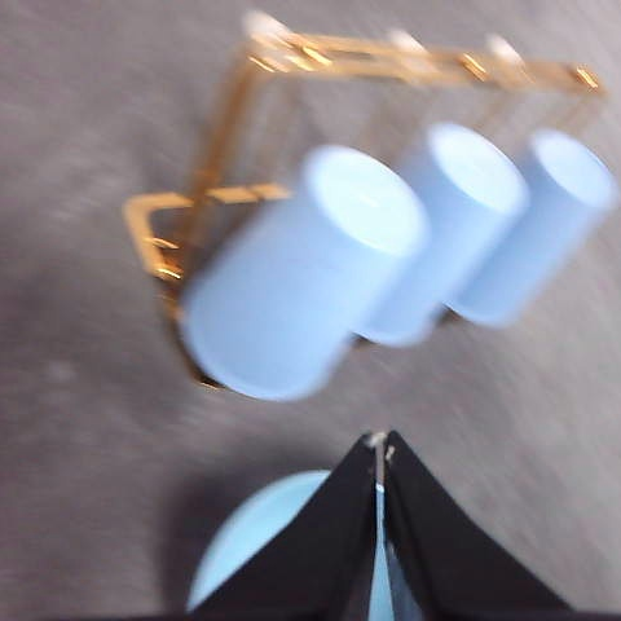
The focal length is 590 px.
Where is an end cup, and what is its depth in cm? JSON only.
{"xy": [299, 291], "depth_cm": 24.7}
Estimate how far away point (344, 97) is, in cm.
50.8
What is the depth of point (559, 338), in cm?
49.0
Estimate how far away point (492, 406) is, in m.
0.421
